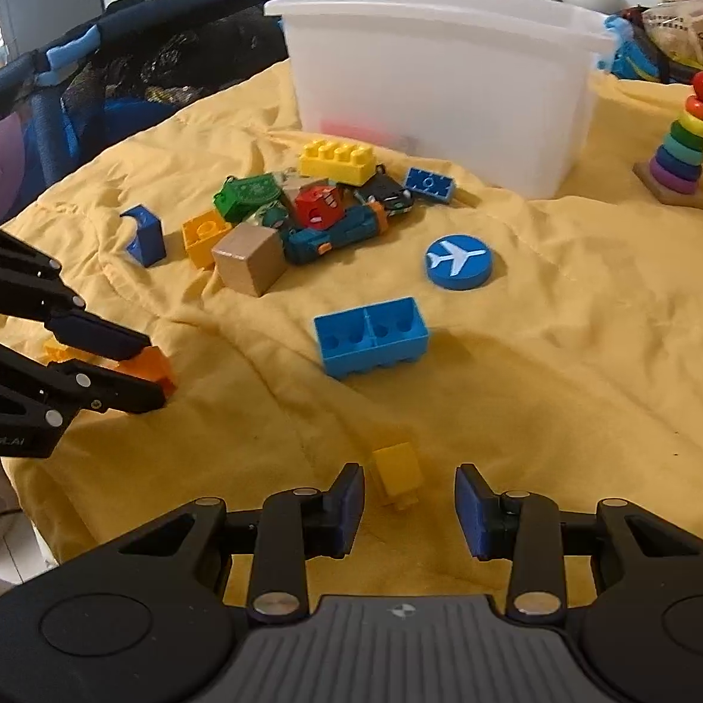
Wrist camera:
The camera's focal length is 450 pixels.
<question>Which way must the camera pan, right or left, for the blue airplane disc located at <457, 261> to arrive at the middle of the frame?
A: right B: left</question>
<answer>A</answer>
<question>Someone sees this photo directly on a screen. Which half, right or left, should they look at to find the blue airplane disc located at <457, 261>?
A: right B: left</question>
<answer>A</answer>
